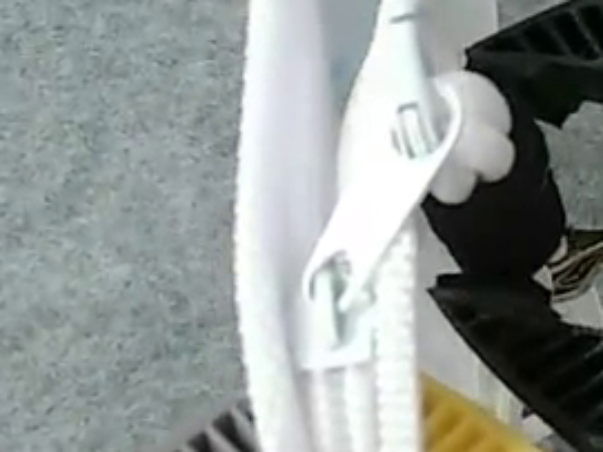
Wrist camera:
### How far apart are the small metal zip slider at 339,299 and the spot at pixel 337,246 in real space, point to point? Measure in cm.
0.6 centimeters

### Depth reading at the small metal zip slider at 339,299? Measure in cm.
10.5 centimeters

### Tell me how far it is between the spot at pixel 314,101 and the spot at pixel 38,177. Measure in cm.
28.5 centimeters

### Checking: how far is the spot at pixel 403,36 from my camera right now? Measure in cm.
10.8 centimeters

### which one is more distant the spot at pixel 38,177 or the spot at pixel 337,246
the spot at pixel 38,177

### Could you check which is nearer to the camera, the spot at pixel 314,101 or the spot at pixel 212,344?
the spot at pixel 314,101

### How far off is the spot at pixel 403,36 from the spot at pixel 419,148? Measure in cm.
1.3 centimeters

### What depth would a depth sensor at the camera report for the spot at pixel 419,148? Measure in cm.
10.5 centimeters

